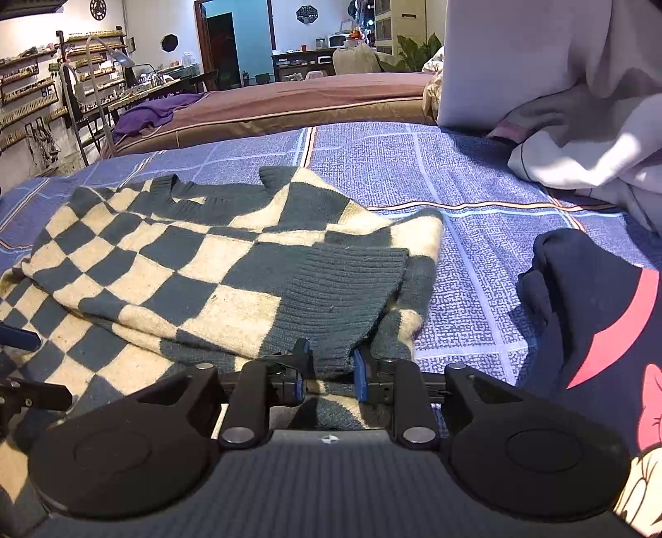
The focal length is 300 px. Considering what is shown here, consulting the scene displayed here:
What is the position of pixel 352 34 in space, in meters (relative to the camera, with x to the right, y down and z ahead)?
(0.276, -3.150, 3.258)

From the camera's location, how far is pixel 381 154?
374 mm

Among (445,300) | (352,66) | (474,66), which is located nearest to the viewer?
(445,300)

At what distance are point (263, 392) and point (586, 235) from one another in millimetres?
223

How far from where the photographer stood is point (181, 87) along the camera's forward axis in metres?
2.930

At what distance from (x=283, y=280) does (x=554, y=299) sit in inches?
6.73

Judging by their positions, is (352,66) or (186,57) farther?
(186,57)

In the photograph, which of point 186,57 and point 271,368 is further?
point 186,57

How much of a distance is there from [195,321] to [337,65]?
2768 millimetres

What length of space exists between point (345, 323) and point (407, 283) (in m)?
0.050

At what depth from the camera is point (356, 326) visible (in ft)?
0.528

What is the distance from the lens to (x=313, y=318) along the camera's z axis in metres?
0.176

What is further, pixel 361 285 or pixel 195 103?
pixel 195 103

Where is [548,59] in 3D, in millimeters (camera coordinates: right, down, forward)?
(253, -244, 227)

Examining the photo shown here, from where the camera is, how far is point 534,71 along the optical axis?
25.4 centimetres

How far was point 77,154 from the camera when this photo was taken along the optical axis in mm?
2449

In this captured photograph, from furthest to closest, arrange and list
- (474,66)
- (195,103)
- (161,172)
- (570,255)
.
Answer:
(195,103) > (161,172) > (474,66) > (570,255)

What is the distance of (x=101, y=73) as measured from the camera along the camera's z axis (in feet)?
9.052

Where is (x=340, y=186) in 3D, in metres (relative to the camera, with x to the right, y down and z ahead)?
(0.010, -0.092, 0.336)

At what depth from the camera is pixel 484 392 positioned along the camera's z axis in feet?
0.243

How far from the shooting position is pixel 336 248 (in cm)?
21.7

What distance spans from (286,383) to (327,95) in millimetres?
968

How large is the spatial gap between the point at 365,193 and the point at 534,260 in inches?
7.53
